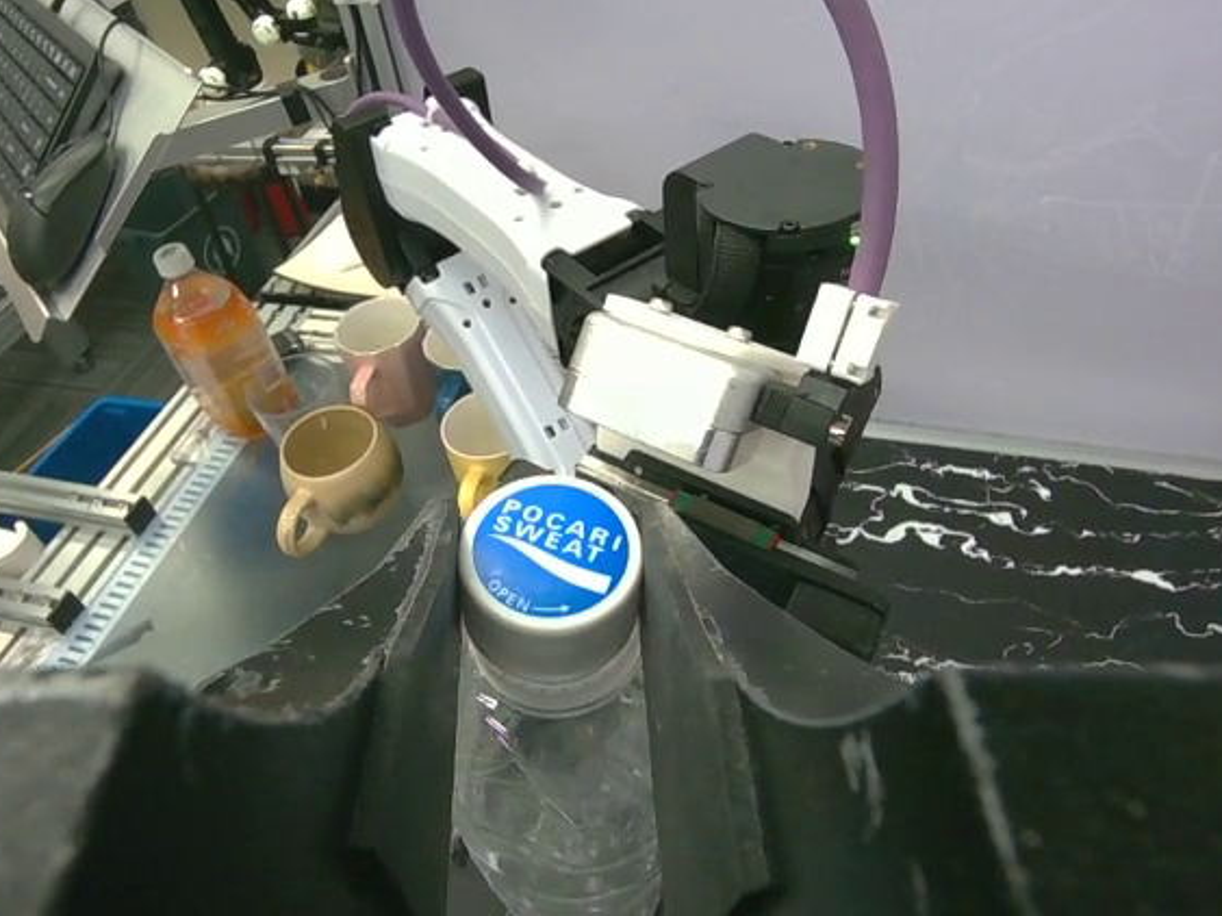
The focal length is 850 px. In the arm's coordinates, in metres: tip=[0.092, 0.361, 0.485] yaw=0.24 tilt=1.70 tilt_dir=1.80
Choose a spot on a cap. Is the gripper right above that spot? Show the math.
Cap: at (550, 545)
Going straight down, the gripper lands: below the picture
Error right in the picture ≈ 0.001 m
Error up in the picture ≈ -0.021 m (measured in the arm's xy plane; from this camera angle, the point appears above the landing spot)
Picture right, in the arm's axes = (cos(yaw), sin(yaw)) = (cos(0.24), sin(0.24)) = (0.971, 0.238)
Picture up, in the arm's axes = (-sin(yaw), cos(yaw)) = (-0.238, 0.971)
Move = error right · picture right + error up · picture up = 0.001 · (0.971, 0.238) + (-0.021) · (-0.238, 0.971) = (0.006, -0.020) m
Goal = tip + move = (0.092, 0.361) + (0.006, -0.020) = (0.098, 0.341) m
Distance to move = √(0.006² + (-0.020)²) = 0.021 m
Lined up (within 0.02 m)? 0.021 ≥ 0.02, so no
